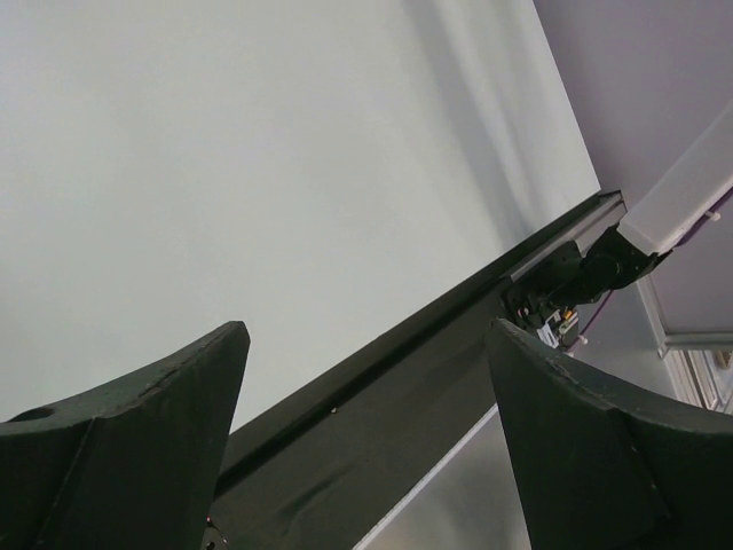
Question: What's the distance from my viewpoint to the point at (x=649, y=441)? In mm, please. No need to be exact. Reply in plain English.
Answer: The point at (x=649, y=441) sits about 65 millimeters away.

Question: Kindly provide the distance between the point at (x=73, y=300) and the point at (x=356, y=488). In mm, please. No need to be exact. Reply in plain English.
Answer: roughly 293 millimeters

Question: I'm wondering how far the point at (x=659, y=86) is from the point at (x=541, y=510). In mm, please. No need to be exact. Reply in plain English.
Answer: roughly 831 millimeters

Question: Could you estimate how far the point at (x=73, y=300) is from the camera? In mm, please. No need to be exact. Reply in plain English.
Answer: I'd say 317 millimeters.

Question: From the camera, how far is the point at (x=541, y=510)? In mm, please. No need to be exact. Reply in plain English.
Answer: 105 millimeters from the camera.

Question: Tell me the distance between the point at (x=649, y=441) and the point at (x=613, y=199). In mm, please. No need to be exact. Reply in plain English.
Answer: About 856 millimeters, straight-line.

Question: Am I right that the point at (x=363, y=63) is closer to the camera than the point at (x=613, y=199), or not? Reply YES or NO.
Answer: YES

